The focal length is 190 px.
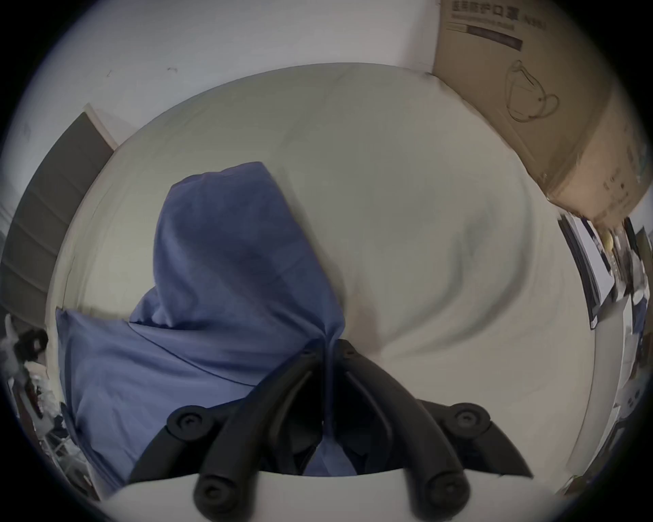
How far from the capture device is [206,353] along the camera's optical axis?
0.111 metres

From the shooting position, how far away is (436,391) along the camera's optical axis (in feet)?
0.288

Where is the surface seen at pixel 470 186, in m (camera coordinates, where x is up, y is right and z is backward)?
(0.074, 0.143, -0.147)

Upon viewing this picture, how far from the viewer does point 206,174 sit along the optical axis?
164mm

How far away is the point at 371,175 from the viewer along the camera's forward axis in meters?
0.154

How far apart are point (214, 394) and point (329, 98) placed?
1.266 feet

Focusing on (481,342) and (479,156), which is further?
(479,156)

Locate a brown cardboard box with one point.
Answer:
(530, 105)

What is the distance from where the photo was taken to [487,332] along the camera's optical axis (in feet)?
0.319

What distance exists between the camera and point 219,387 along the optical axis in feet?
0.345

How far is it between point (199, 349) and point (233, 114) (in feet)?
1.157

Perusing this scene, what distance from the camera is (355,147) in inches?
6.77

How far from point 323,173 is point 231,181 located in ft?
0.283

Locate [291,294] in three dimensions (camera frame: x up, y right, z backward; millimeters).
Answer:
(-21, -22, -124)

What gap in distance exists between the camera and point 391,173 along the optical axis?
0.155 meters

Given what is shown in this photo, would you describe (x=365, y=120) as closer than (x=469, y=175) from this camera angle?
No

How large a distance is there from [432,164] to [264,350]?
0.218 metres
